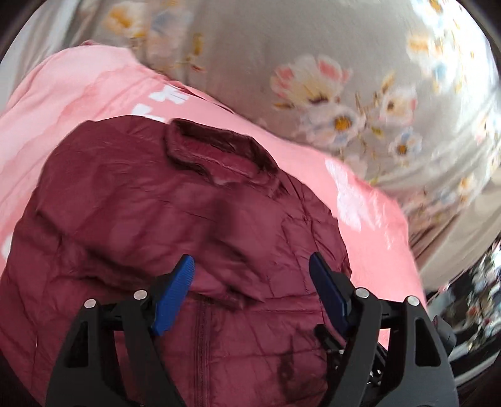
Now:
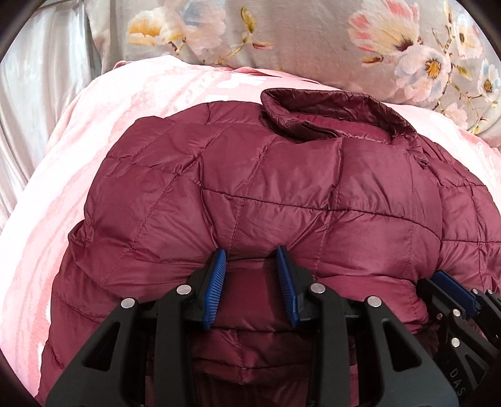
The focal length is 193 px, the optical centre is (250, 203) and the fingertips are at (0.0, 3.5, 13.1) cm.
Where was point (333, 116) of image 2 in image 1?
[219, 147]
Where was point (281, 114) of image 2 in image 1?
[173, 143]
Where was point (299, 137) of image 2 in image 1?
[180, 161]
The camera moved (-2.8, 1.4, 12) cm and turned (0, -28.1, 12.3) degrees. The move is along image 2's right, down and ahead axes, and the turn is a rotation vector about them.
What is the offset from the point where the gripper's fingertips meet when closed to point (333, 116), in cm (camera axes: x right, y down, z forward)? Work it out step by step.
Same point in image 1: (219, 147)
Lens distortion: too large to triangulate
Depth ≈ 25.2 cm
Right of the camera ≈ 12.6 cm
Down from the camera ≈ -13.1 cm
Offset = (right, down, depth) − fingertips = (12.6, -13.1, 25.2) − (0.0, 3.5, 13.1) = (12.6, -16.6, 12.1) cm
Between the fingers? no
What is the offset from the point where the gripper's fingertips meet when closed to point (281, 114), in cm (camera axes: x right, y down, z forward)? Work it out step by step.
Same point in image 1: (173, 143)
Lens distortion: too large to triangulate
Depth ≈ 21.3 cm
Right of the camera ≈ 3.7 cm
Down from the camera ≈ -10.8 cm
Offset = (right, down, depth) − fingertips = (3.7, -10.8, 21.3) − (0.0, 3.5, 13.1) = (3.7, -14.3, 8.2) cm
Between the fingers? no
